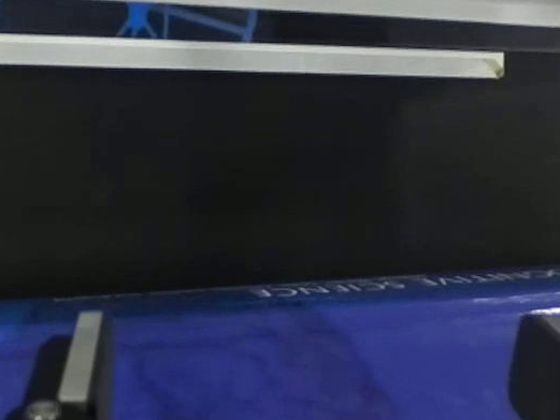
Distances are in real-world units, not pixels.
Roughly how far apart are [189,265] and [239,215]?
0.073 ft

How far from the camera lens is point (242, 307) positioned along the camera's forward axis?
203 mm

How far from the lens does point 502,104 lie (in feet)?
0.902

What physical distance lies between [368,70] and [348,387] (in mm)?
103

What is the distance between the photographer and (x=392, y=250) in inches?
10.39

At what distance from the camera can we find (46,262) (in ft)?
0.739

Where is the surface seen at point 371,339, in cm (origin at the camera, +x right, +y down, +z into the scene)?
(2.3, 3.4, 20.6)

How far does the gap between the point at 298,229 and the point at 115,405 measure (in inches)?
3.58

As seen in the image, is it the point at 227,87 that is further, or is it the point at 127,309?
the point at 227,87

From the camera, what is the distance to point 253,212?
9.71 inches

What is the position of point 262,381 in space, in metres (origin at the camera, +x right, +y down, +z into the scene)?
(-0.005, 0.044, 0.197)

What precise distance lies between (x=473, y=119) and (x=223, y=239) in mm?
94

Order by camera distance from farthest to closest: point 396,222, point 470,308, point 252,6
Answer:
1. point 396,222
2. point 470,308
3. point 252,6

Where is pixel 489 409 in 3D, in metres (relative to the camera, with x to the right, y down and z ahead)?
(0.056, 0.054, 0.218)

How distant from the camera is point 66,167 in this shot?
0.225 meters

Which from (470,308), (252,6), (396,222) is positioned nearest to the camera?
(252,6)

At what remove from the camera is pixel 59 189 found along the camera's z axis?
225 millimetres

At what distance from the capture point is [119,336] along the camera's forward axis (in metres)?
0.185

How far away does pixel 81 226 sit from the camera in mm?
228

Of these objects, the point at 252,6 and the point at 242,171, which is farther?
the point at 242,171

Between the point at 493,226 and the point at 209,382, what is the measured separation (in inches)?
5.03

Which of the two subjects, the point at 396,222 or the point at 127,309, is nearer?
the point at 127,309

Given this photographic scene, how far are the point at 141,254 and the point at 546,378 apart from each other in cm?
12.3
